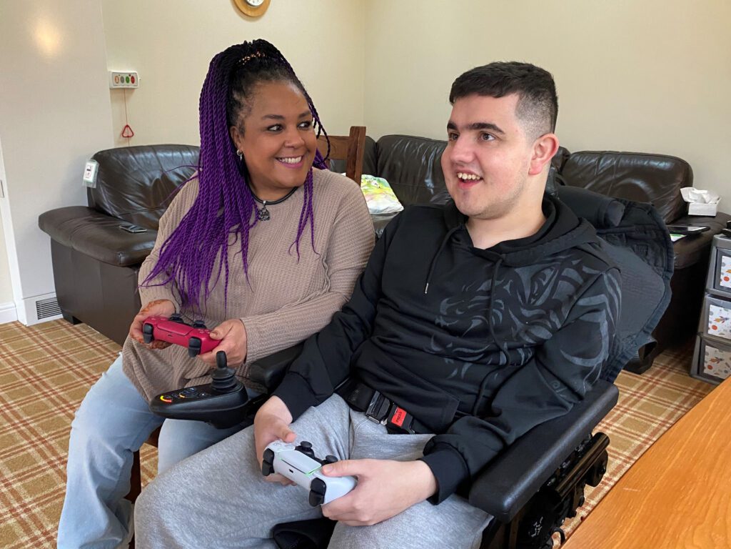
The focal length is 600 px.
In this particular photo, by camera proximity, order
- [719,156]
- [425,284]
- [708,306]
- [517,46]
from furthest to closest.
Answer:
[517,46] > [719,156] > [708,306] > [425,284]

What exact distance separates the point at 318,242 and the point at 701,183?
262 centimetres

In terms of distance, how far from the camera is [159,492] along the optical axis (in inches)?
43.4

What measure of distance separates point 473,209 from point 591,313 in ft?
1.00

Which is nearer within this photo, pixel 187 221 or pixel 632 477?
pixel 632 477

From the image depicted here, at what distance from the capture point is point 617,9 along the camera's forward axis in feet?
10.9

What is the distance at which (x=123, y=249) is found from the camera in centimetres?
257

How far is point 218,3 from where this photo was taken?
149 inches

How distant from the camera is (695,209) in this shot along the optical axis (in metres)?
3.01

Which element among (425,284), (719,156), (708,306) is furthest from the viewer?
(719,156)

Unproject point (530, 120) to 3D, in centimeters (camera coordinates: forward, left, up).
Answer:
(119, -33, 31)

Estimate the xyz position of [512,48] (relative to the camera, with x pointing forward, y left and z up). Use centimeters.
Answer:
(382, -94, 144)

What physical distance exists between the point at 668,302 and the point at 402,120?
3.54m

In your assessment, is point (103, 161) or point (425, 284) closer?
point (425, 284)

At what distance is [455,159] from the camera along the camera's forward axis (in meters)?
1.19

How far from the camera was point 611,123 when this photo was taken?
348 centimetres

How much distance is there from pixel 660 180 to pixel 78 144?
3.07m

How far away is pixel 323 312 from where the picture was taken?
1408mm

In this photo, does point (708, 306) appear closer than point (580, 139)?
Yes

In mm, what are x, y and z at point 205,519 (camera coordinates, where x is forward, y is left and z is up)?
(1099, 293, -449)

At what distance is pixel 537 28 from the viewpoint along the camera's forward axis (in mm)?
3670

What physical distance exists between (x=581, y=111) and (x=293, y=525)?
3.20m

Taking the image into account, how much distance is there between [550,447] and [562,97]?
312cm
